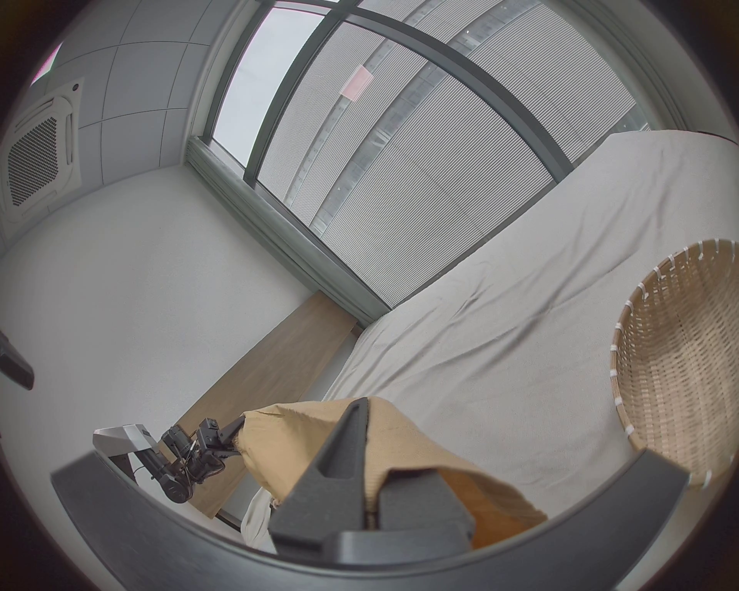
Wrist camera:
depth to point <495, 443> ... 234 millimetres
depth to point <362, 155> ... 1047 millimetres
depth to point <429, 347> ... 621 millimetres
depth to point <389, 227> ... 1212 millimetres
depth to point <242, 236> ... 1432 millimetres
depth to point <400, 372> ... 641 millimetres
